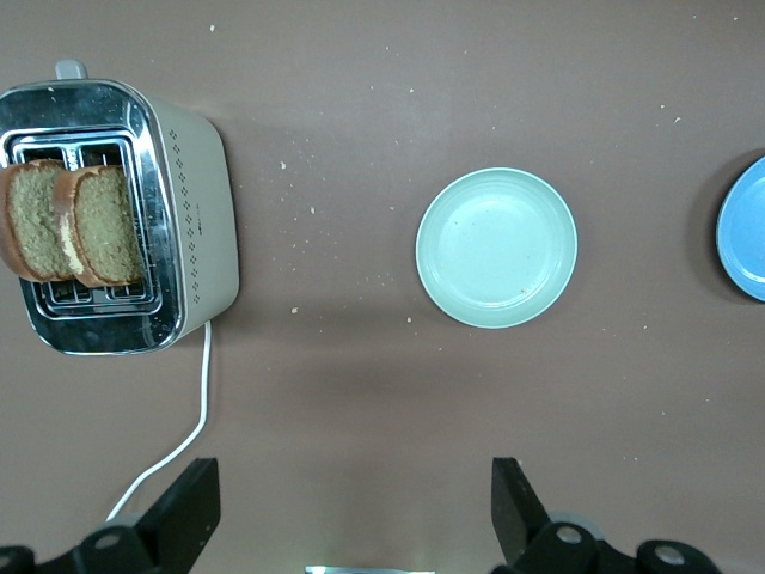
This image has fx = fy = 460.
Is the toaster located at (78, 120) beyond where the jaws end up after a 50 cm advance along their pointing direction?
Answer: No.
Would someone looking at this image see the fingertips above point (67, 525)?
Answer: Yes.
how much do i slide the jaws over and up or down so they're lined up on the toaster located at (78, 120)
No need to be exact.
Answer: Depth aside, aligning with the toaster located at (78, 120) needs a move of 25 cm left and 19 cm up.
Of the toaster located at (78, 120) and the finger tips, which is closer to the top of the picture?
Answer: The toaster located at (78, 120) is closer to the top edge than the finger tips.
